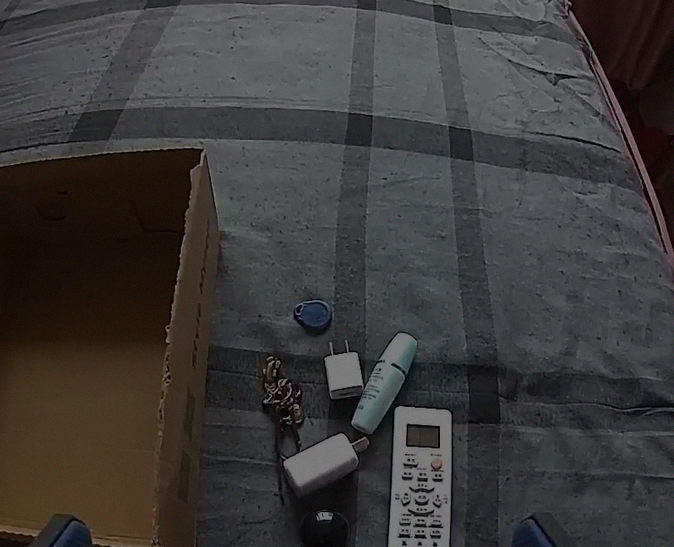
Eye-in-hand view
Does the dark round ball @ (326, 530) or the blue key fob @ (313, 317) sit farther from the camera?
the blue key fob

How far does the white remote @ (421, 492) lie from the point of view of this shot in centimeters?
36 cm

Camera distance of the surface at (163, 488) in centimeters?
26 cm

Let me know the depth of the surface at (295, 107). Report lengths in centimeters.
58 cm

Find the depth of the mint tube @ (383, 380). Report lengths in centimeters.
40 cm

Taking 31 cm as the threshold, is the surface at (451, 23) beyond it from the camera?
yes

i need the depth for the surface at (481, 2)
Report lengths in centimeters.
74 cm

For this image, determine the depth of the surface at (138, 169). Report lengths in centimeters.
39 cm

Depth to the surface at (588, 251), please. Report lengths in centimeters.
50 cm

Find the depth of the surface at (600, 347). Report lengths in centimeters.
44 cm

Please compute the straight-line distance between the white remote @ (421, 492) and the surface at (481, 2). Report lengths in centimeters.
75 cm

